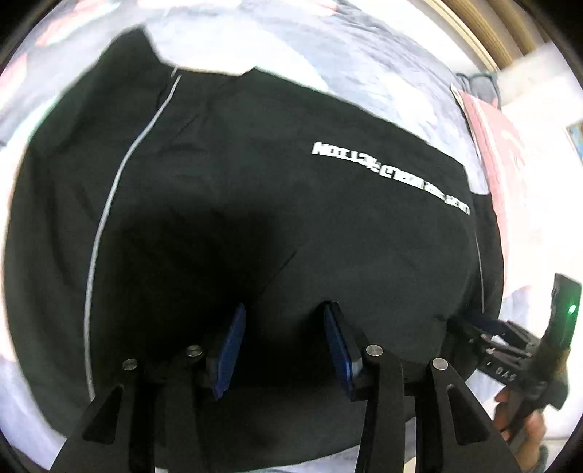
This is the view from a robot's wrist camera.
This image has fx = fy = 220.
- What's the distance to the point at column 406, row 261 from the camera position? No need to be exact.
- 6 inches.
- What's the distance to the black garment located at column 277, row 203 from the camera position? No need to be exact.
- 5 inches.
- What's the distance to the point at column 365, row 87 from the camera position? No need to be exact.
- 12 inches.
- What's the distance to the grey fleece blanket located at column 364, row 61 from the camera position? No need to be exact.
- 13 inches.
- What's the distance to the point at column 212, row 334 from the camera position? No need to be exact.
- 3 inches.
